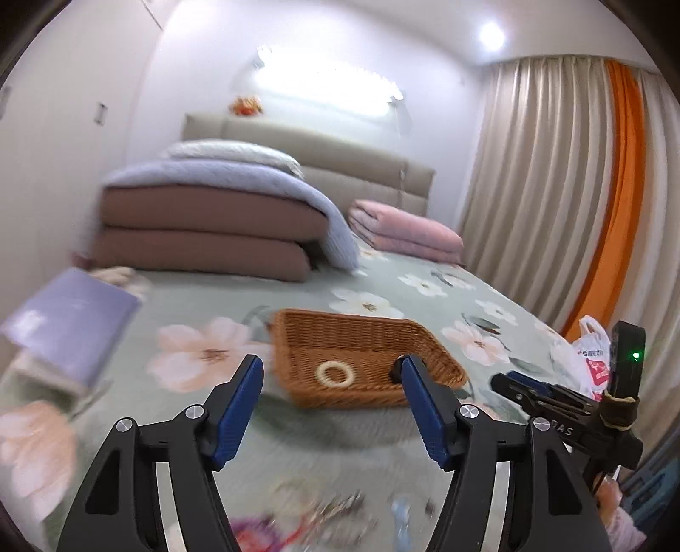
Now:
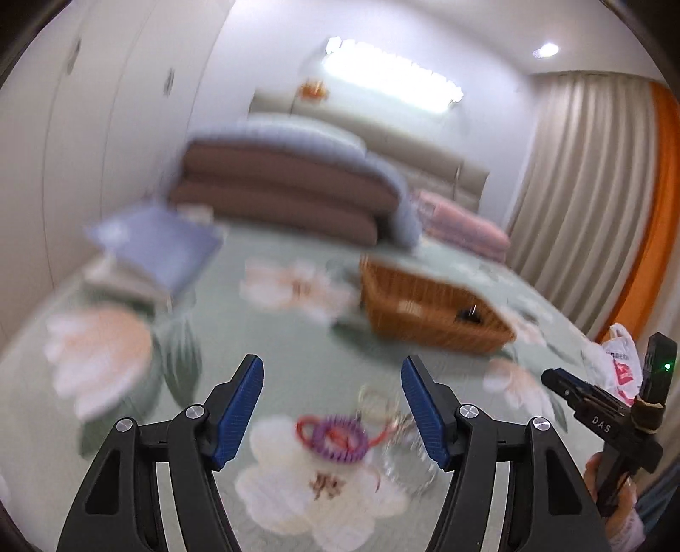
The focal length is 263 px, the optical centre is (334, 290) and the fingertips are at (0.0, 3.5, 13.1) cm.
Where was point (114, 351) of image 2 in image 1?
[49, 448]
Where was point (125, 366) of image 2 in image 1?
[60, 464]
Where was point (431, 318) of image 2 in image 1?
[359, 379]
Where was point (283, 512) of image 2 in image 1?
out of view
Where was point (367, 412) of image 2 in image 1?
[280, 509]
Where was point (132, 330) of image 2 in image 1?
[58, 426]
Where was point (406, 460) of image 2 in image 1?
out of view
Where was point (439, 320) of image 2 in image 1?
[368, 381]
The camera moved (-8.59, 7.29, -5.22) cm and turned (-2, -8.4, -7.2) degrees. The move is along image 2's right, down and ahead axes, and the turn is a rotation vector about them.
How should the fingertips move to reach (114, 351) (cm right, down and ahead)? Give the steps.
In image 1: (49, 448)
Lens distortion: too large to triangulate
Depth by eye ≈ 20.6 cm
Right of the camera ≈ -24.1 cm
Down from the camera ≈ 6.7 cm
From the fingertips = (right, down, depth) − fingertips = (-24.1, 6.7, 20.6) − (0.0, 3.5, 13.1) = (-24.1, 3.2, 7.5) cm
Would closing now pinch that exact spot? no
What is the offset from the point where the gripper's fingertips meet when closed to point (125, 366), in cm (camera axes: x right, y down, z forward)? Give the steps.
In image 1: (60, 464)
Lens distortion: too large to triangulate
Depth by eye ≈ 19.9 cm
Right of the camera ≈ -21.7 cm
Down from the camera ≈ 7.9 cm
From the fingertips = (right, down, depth) − fingertips = (-21.7, 7.9, 19.9) − (0.0, 3.5, 13.1) = (-21.7, 4.4, 6.8) cm
Would closing now pinch that exact spot? no
